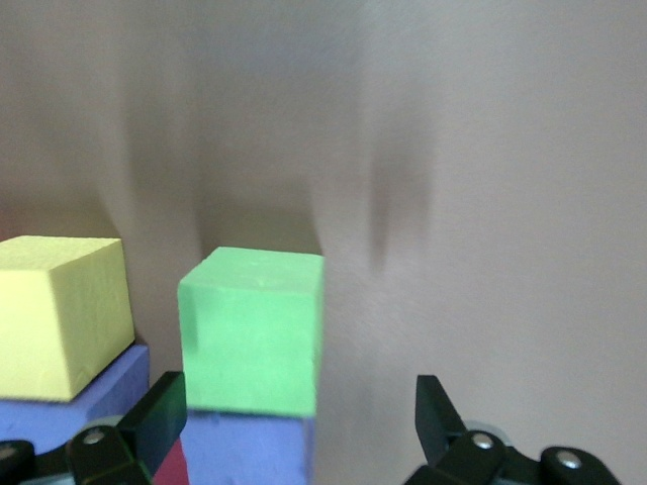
Check: the surface at [255, 300] nearer than 6 centimetres to camera?
=> Nope
Which sits further from the lens, the surface at [433, 290] or the green block at [254, 331]?
=> The surface at [433, 290]
Report the depth value at the surface at [423, 285]. In cm, please. Roughly is fine. Write numbers in words.
=> Twenty-two centimetres
I want to know how far the surface at [416, 179] is from the camera. In cm, please. Roughly is fine. Write numbers in words.
=> Twenty-one centimetres
